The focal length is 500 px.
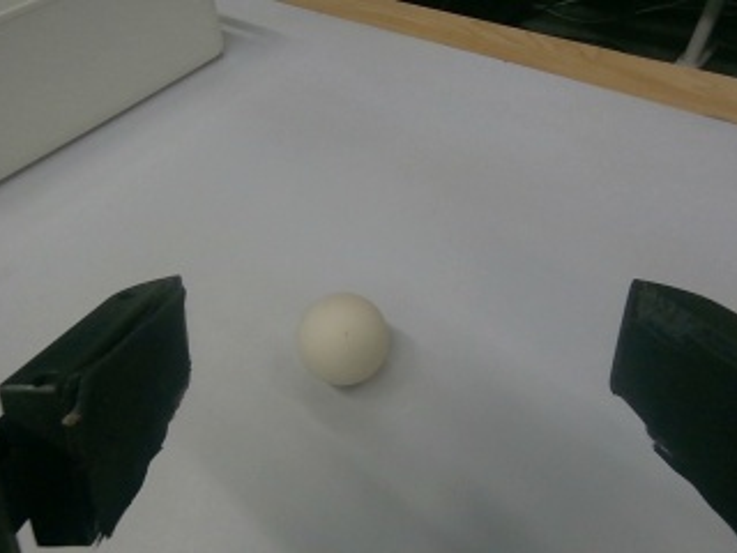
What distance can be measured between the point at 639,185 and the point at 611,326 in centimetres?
10.8

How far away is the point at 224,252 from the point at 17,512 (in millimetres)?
231

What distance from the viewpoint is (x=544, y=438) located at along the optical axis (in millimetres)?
207

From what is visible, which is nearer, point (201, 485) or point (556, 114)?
point (201, 485)

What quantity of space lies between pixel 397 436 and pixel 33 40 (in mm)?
330

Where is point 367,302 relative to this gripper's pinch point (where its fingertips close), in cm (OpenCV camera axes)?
(-0.5, 0.5, 10.2)

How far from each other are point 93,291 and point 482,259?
0.214m

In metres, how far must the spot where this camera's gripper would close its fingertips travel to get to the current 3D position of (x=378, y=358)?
0.099

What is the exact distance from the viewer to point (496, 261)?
0.884 ft

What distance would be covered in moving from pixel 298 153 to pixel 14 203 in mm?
192

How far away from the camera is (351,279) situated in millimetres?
266

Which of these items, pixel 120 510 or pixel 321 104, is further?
pixel 321 104

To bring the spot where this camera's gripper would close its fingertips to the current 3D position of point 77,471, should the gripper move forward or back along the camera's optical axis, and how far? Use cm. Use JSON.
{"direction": "back", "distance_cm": 5.2}

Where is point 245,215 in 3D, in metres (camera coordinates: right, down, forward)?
(-0.075, -0.037, 0.303)

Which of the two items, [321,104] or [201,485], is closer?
[201,485]

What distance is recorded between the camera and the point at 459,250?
0.276 meters

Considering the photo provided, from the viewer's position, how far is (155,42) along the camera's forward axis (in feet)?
1.238

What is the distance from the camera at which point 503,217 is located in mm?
290

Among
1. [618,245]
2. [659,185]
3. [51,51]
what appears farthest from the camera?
[51,51]

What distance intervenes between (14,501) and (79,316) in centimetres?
22.6

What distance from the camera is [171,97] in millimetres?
398

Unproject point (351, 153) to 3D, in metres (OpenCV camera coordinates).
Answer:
(-0.012, -0.083, 0.337)

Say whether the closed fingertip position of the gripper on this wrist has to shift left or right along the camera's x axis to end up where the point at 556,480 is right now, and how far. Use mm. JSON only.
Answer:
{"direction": "right", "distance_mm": 68}

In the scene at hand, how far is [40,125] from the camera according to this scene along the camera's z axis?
33.7 centimetres

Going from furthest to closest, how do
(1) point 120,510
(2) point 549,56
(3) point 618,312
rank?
(2) point 549,56 → (3) point 618,312 → (1) point 120,510

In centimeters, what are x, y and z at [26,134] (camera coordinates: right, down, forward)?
(-23.5, -9.7, 33.3)

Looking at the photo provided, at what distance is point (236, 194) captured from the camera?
1.039ft
